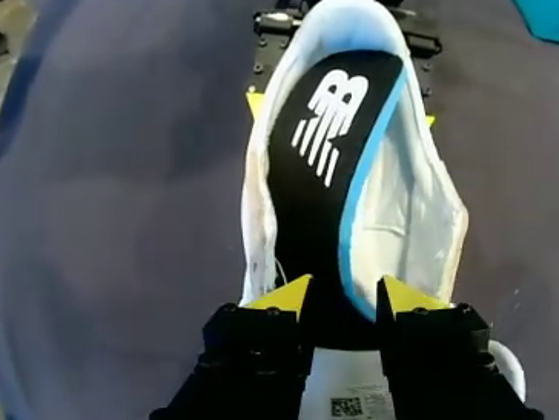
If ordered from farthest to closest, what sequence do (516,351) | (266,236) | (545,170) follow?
1. (545,170)
2. (516,351)
3. (266,236)

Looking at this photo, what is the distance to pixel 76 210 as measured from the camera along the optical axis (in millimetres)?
241

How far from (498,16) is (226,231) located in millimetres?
344

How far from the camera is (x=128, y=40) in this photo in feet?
0.894

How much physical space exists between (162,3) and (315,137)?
28.3 cm

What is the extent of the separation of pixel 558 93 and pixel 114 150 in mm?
422

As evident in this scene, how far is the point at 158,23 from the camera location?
0.273 m

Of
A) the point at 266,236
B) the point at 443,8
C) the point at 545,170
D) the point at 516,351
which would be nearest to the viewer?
the point at 266,236

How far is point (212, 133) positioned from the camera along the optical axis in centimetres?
24.0

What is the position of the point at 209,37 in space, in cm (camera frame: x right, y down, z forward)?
(-7.0, -15.1, 26.1)

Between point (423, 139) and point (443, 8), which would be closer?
point (423, 139)

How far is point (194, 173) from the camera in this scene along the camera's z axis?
0.773 feet

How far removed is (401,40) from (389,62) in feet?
0.051

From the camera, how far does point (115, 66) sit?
26.7cm

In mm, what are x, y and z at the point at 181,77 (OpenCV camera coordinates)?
(-89, -109, 255)

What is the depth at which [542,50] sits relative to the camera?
22.6 cm

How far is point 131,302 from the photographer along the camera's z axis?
0.222 m

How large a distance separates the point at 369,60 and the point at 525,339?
0.763 ft

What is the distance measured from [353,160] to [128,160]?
20.2 cm

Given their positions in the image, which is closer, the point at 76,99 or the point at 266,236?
the point at 266,236

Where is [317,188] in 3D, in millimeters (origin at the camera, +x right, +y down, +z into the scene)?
(14, -8, 120)

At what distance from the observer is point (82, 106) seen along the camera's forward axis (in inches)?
10.31

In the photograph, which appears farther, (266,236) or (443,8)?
(443,8)
